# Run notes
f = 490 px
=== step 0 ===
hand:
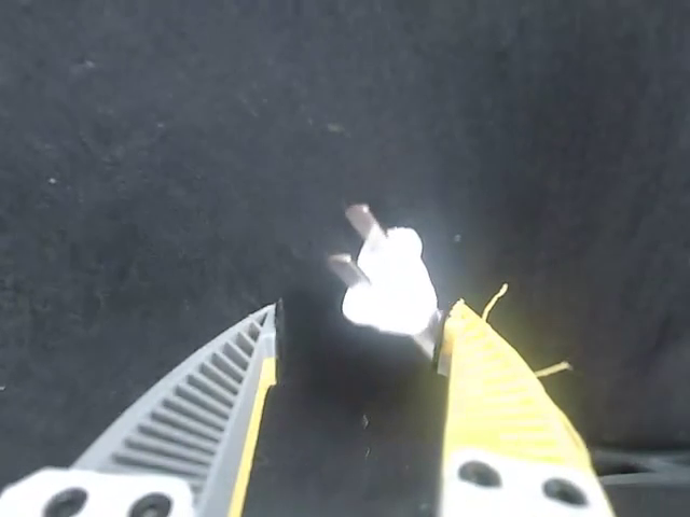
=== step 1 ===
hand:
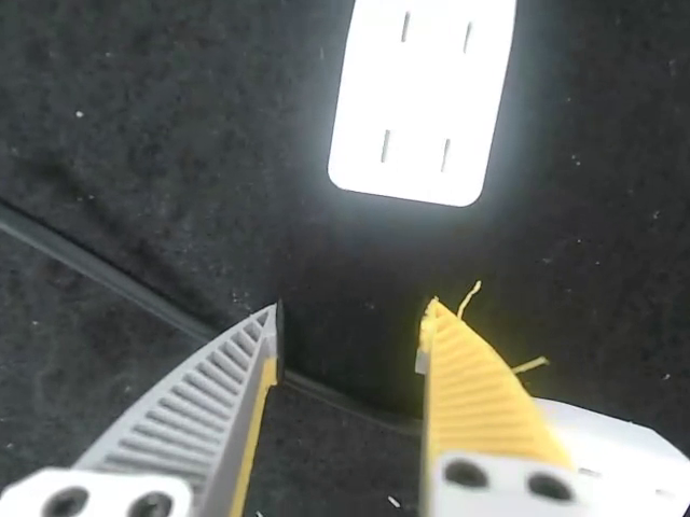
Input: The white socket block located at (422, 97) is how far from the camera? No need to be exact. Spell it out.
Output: Nine centimetres.
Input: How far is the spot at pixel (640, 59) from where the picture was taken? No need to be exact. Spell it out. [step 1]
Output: Twelve centimetres.
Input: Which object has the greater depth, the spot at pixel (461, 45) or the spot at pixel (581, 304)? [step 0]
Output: The spot at pixel (581, 304).
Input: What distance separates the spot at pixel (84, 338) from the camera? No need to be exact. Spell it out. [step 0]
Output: Fourteen centimetres.
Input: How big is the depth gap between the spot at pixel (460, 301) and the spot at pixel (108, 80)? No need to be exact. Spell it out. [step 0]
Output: Two centimetres.
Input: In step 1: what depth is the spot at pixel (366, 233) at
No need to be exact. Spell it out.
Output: Twelve centimetres.
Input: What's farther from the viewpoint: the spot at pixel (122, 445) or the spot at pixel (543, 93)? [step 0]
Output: The spot at pixel (543, 93).
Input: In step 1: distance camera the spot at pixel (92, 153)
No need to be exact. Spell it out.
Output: Eleven centimetres.
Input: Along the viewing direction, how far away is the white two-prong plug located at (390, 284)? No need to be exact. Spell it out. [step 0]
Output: Eleven centimetres.
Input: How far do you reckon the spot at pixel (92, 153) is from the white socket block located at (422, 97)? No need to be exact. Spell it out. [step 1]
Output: Seven centimetres.
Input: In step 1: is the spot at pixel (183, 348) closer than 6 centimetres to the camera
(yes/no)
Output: No.
